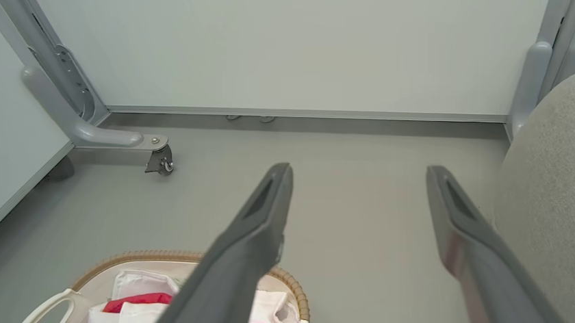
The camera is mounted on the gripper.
Which is closest to the camera between the spot at (430, 74) and the spot at (29, 148)?
The spot at (430, 74).

Which has the larger distance to the camera, the spot at (153, 85) or the spot at (367, 164)?
The spot at (153, 85).

depth of the spot at (106, 123)
[cm]
About 97.8 centimeters.

